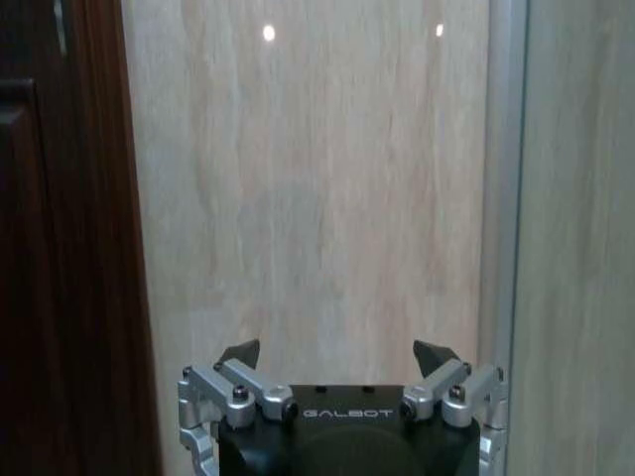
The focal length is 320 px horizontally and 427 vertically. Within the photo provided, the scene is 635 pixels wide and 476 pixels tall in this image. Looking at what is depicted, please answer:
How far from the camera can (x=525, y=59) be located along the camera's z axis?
0.414 metres

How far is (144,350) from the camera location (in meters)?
0.452

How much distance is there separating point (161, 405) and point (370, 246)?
0.361m

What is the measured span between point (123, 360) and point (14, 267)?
21.2 centimetres

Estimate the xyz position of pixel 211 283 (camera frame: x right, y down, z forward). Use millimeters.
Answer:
(-159, 44, 462)

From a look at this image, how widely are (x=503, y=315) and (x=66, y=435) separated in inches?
26.32

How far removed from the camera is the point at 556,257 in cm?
48.8

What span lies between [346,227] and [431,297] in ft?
0.500

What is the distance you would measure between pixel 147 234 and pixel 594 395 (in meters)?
0.721

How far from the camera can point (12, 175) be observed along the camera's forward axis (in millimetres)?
461

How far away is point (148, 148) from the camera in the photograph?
0.435 m

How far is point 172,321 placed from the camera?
46.5cm

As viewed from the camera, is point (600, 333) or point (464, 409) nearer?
point (464, 409)

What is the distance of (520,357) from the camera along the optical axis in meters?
0.501

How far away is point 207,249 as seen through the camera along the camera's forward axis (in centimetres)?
45.6

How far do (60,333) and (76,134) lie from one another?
0.732 feet

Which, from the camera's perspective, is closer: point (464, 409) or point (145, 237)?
point (464, 409)

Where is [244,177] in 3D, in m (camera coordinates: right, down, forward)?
(-0.108, -0.069, 0.447)

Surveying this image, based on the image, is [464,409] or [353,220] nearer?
[464,409]

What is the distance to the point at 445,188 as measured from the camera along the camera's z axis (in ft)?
1.534

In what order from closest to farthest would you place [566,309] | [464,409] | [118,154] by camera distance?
[464,409], [118,154], [566,309]

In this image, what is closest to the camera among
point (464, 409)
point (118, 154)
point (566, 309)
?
point (464, 409)

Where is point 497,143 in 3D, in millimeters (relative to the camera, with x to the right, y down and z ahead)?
(238, -101, 436)
